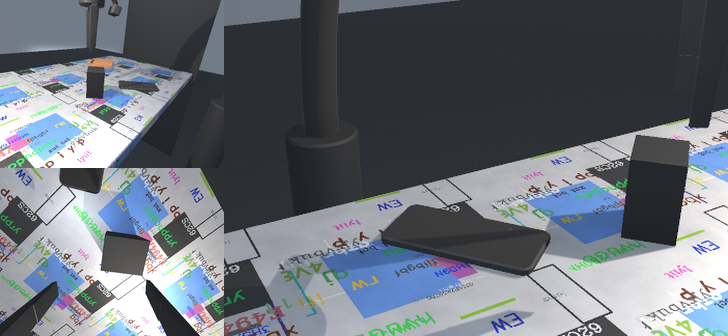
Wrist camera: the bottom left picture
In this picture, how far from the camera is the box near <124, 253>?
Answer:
Around 160 millimetres.
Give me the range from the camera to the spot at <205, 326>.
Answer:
Around 297 millimetres.
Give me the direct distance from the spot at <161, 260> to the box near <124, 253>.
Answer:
Around 131 millimetres.
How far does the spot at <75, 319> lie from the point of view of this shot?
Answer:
Around 287 millimetres.
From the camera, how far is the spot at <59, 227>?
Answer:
Around 233 millimetres.
